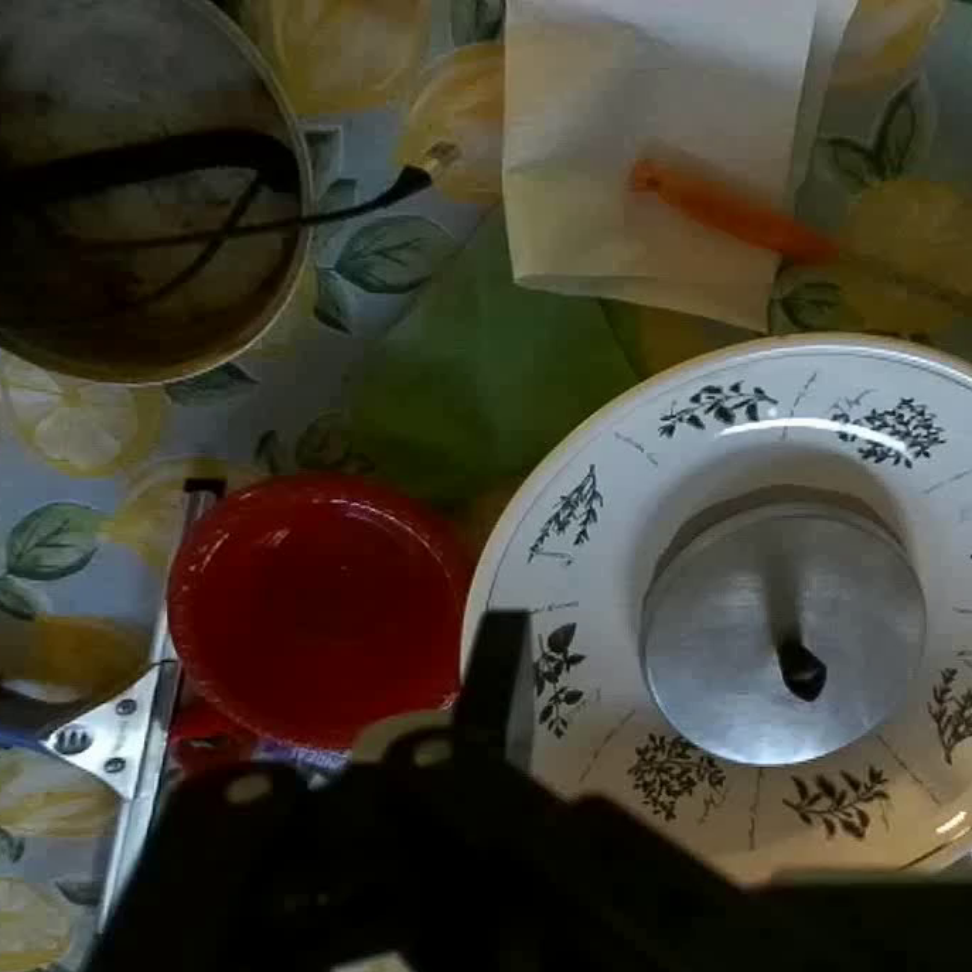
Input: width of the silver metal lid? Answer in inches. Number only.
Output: 6
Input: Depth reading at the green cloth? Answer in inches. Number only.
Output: 20
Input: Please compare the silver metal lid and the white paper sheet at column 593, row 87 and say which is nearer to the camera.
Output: white paper sheet
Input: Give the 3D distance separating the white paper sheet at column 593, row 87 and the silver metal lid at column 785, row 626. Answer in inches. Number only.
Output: 11
